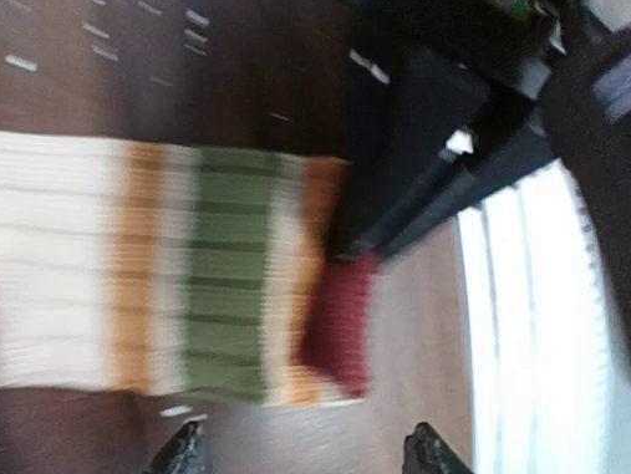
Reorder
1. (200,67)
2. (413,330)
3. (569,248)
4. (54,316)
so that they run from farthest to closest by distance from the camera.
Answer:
(569,248)
(413,330)
(200,67)
(54,316)

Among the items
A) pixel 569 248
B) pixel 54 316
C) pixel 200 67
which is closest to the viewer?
pixel 54 316

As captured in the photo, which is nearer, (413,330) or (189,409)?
(189,409)

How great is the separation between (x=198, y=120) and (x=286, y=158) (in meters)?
0.03

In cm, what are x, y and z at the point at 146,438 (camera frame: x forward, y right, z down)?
(12.3, -5.7, 6.9)

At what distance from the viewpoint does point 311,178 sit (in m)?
0.15

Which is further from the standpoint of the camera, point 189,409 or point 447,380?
point 447,380

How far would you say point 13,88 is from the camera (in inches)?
4.38

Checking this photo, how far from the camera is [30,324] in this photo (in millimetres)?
111

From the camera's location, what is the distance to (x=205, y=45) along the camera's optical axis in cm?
13.9

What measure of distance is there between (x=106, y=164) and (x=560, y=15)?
13.7cm

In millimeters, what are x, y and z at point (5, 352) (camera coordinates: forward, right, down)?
(106, -100, 38)

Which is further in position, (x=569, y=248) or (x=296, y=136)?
(x=569, y=248)

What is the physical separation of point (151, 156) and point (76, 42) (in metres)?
0.05

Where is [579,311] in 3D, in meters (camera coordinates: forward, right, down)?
(0.209, 0.154, 0.044)

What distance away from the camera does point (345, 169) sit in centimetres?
14.9

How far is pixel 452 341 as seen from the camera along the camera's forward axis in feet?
0.57

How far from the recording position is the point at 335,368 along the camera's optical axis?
135 millimetres

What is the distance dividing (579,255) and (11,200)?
0.887 ft

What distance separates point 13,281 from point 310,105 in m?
0.12

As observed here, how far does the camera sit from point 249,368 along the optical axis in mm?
138

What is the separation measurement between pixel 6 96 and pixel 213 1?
8.4 cm

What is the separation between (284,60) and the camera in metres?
0.15
